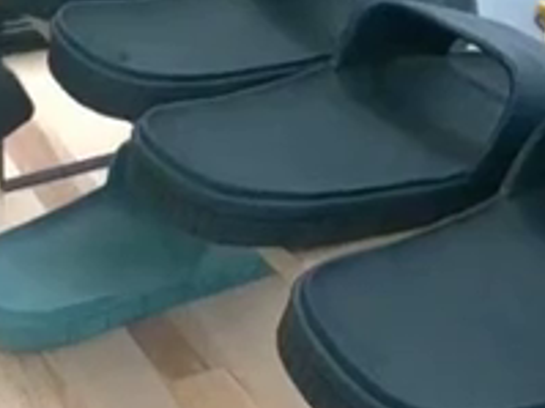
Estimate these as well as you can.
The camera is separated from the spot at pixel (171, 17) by 422 millimetres.
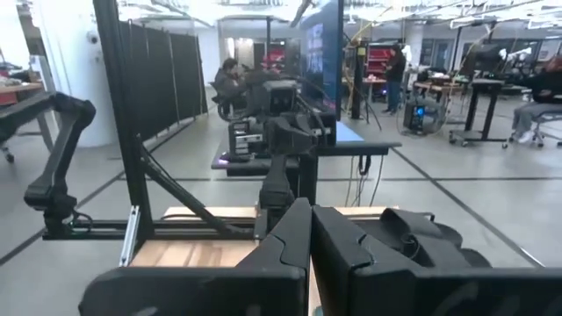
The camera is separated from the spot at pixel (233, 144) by 428 millimetres.
